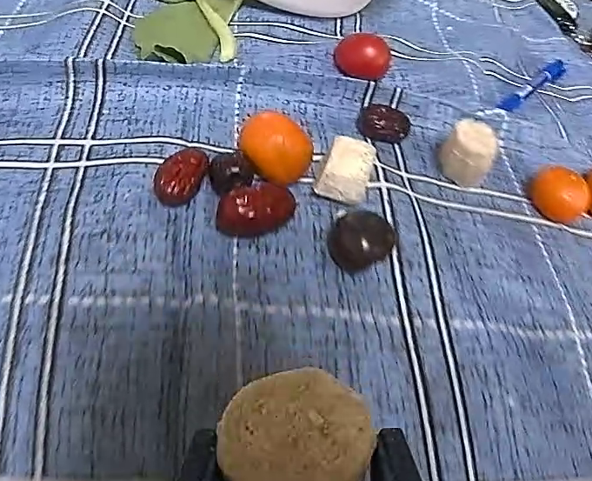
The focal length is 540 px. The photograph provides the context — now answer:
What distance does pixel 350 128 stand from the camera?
284 mm

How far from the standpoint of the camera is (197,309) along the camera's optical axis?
0.641 feet

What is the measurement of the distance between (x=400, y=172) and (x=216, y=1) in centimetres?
17.9

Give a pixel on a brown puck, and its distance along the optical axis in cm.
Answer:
(295, 451), 9.6 cm

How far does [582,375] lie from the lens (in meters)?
0.21

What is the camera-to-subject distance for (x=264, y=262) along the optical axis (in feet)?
0.71

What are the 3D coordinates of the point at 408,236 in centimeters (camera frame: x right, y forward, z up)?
(5.1, 24.0, 0.2)

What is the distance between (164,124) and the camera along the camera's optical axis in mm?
253

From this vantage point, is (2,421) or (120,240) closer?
(2,421)

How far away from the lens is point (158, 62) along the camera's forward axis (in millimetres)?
269

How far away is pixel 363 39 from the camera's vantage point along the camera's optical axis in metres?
0.30

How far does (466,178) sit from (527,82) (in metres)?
0.16

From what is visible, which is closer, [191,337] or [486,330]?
[191,337]

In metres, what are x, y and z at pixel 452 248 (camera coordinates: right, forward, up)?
(0.073, 0.244, -0.003)

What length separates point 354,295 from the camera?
215 millimetres

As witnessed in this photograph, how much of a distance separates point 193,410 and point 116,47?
0.21 meters

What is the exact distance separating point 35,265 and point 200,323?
7.1 centimetres

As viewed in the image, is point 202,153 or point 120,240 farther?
point 202,153
